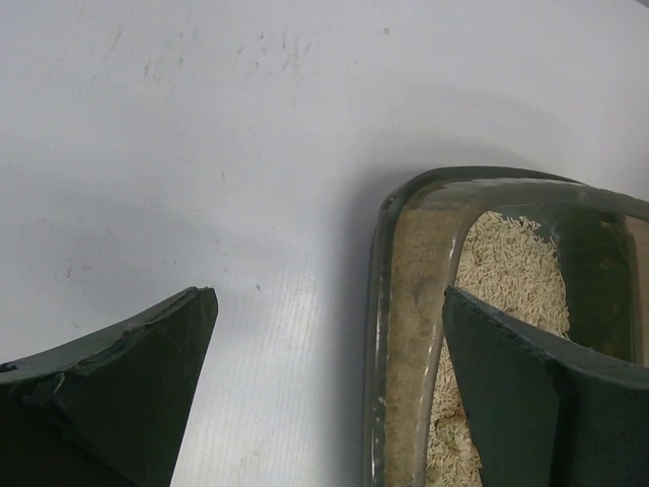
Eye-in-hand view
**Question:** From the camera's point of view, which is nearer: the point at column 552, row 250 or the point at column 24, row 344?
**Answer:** the point at column 24, row 344

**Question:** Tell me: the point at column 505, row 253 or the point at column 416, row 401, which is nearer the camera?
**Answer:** the point at column 416, row 401

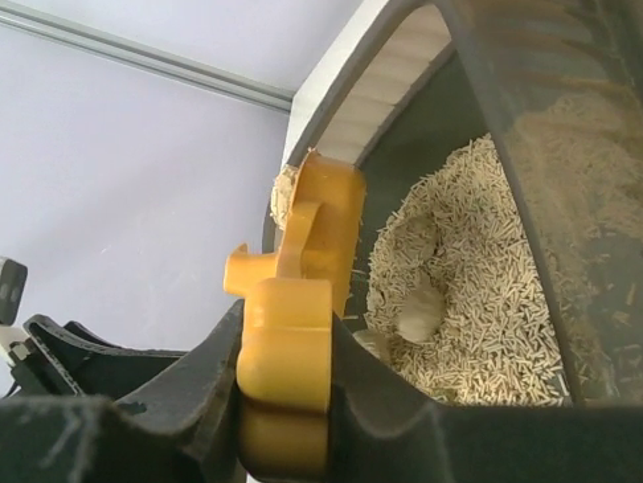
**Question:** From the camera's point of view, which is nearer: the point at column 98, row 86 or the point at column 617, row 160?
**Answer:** the point at column 617, row 160

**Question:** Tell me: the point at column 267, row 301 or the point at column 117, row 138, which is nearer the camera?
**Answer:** the point at column 267, row 301

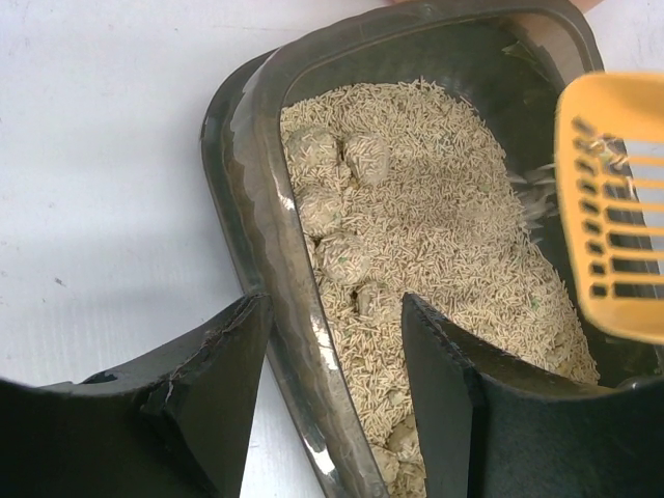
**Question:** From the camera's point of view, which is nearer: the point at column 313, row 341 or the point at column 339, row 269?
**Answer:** the point at column 313, row 341

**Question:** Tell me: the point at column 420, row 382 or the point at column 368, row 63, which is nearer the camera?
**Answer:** the point at column 420, row 382

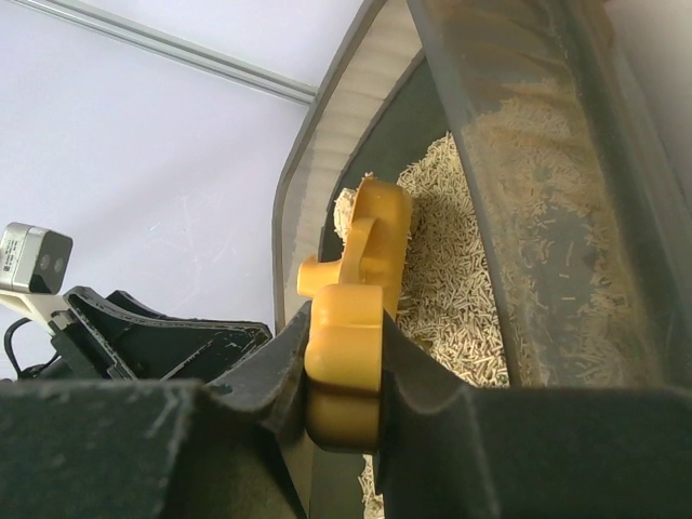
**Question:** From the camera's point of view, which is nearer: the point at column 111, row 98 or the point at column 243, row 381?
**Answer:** the point at column 243, row 381

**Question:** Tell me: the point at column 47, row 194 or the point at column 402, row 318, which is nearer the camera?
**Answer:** the point at column 402, row 318

